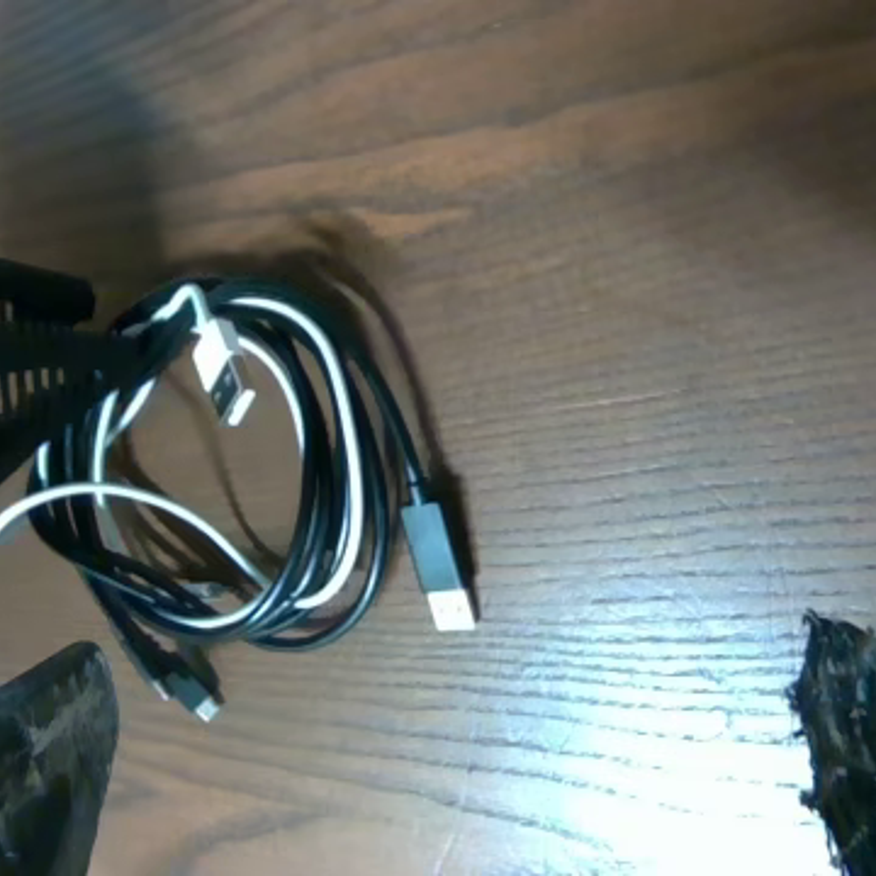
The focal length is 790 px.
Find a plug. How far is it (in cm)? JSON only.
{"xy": [434, 556], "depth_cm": 22.5}
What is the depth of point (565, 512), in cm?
21.4
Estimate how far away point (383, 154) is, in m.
0.229
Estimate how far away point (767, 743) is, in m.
0.195
